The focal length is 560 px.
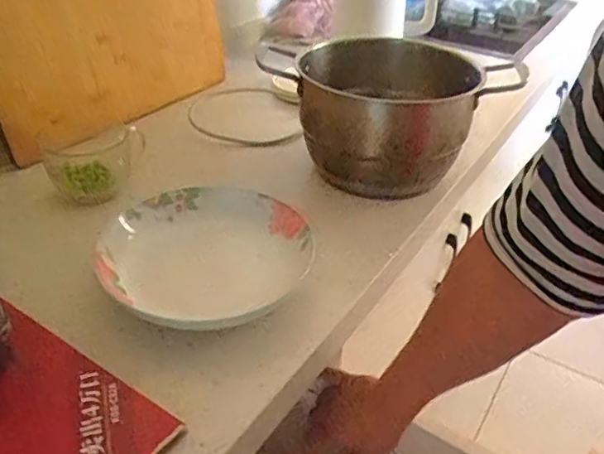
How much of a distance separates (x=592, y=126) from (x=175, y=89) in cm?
91.9

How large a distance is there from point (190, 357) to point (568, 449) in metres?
0.351

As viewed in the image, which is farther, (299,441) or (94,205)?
(94,205)

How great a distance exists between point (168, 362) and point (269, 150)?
0.424 meters

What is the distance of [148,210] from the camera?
1.980ft

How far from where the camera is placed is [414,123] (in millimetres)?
626

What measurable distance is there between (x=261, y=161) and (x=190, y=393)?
0.449 metres

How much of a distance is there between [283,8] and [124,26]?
0.588m

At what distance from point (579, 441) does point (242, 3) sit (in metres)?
0.987

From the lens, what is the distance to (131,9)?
726 millimetres

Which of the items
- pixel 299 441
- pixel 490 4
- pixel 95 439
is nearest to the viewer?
pixel 95 439

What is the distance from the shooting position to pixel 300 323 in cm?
52.4

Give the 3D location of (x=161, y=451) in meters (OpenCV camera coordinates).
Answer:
(-0.101, 0.161, 0.401)

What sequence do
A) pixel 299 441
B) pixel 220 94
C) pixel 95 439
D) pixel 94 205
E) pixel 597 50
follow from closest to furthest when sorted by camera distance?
pixel 597 50 < pixel 95 439 < pixel 299 441 < pixel 94 205 < pixel 220 94

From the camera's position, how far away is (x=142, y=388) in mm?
450

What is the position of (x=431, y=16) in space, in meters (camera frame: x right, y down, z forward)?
(0.248, -0.401, 1.067)

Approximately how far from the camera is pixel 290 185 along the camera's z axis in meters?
0.876

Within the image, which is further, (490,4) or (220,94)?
(490,4)

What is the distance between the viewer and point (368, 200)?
699 millimetres

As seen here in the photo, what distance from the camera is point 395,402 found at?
0.490 meters

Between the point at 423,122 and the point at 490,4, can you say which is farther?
the point at 490,4

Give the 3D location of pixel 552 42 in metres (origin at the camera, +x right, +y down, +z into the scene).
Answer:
(0.692, -0.509, 1.543)

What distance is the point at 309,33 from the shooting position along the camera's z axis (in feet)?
4.174
